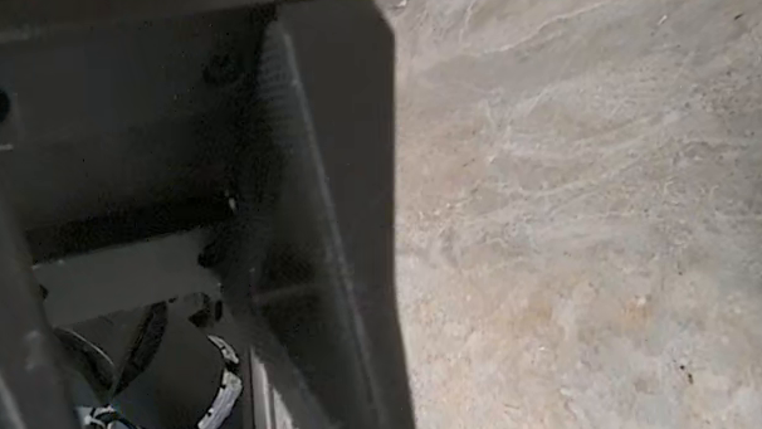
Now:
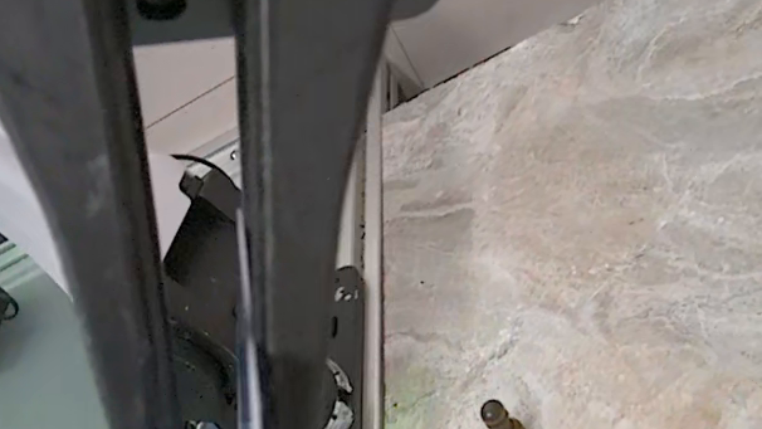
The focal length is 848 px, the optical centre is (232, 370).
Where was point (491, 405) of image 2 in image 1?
hidden
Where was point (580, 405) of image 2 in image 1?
[437, 330]
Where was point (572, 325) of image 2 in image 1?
[425, 262]
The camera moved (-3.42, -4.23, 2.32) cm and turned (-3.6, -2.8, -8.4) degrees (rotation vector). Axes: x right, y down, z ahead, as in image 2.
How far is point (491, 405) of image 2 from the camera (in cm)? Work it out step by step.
In image 1: hidden, so can't triangulate
Estimated depth ~ 38.4 cm
